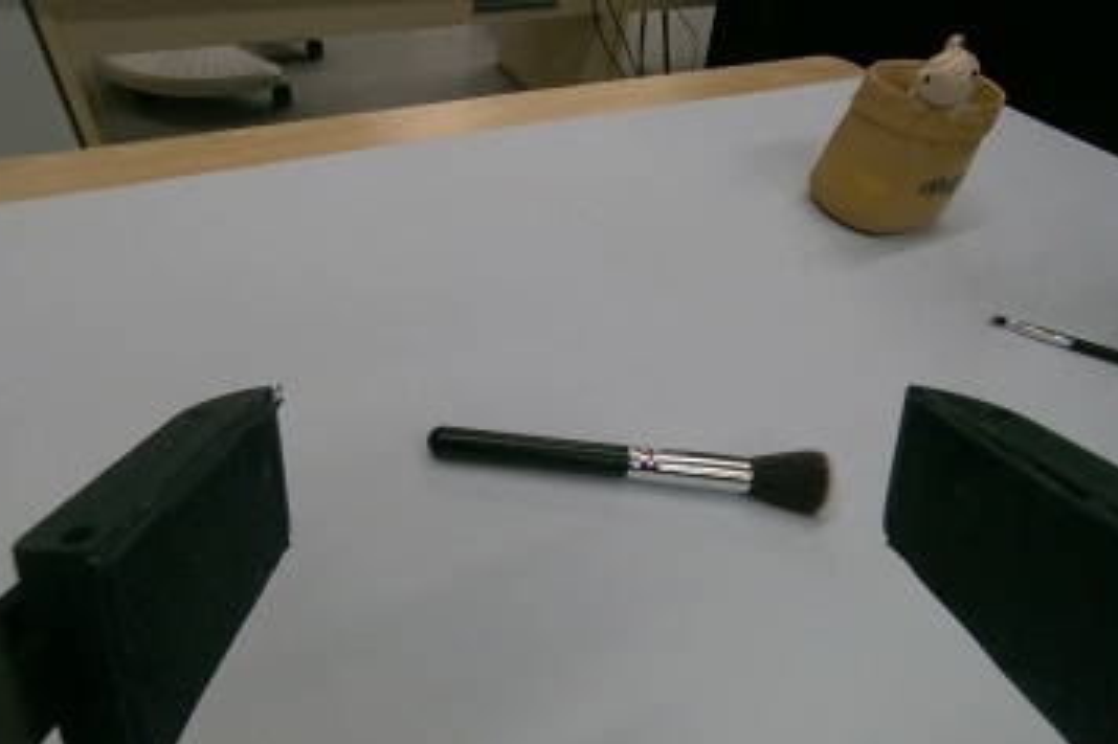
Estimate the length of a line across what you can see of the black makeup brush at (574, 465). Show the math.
Real size ≈ 14.3 cm
Opposite edges: (436, 456), (828, 484)
Size in the image = √((828 − 436)² + (484 − 456)²) = 393 px
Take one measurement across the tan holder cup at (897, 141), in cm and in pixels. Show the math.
Real size ≈ 7.3 cm
Opposite edges: (847, 113), (962, 177)
Size in the image = √((962 − 847)² + (177 − 113)²) = 132 px
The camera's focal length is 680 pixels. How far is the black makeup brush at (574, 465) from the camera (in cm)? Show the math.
Distance = focal length × real size ÷ size in the image = 680 × 14.3 ÷ 393 = 24.7 cm
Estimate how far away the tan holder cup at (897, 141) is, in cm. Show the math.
Distance = focal length × real size ÷ size in the image = 680 × 7.3 ÷ 132 = 37.6 cm
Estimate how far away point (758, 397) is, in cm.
29.3
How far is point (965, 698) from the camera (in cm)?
20.5
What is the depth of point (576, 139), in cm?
45.6
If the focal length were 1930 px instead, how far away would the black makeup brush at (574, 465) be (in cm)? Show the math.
Distance = focal length × real size ÷ size in the image = 1930 × 14.3 ÷ 393 = 70.2 cm
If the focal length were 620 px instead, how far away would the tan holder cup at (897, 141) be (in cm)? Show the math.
Distance = focal length × real size ÷ size in the image = 620 × 7.3 ÷ 132 = 34.3 cm
